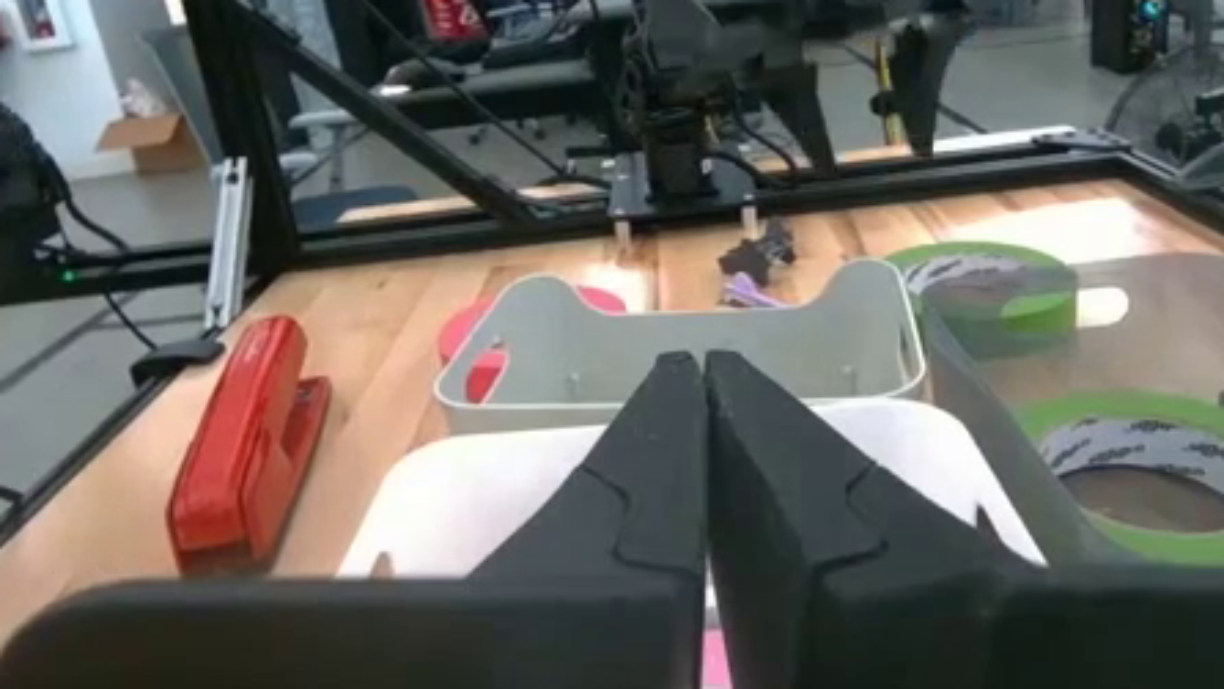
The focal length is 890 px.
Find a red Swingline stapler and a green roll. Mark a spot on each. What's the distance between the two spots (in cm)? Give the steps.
Red Swingline stapler: at (251, 451), depth ~ 41.1 cm
Green roll: at (1164, 435), depth ~ 36.6 cm
Offset across the image ~ 39.8 cm
Depth offset = 41.1 - 36.6 = 4.5 cm
Distance = sqrt(offset across the image**2 + depth offset**2) = sqrt(39.8**2 + 4.5**2) = 40.1 cm
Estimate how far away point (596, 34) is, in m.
1.190
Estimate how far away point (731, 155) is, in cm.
78.2
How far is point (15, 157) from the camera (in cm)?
75.4
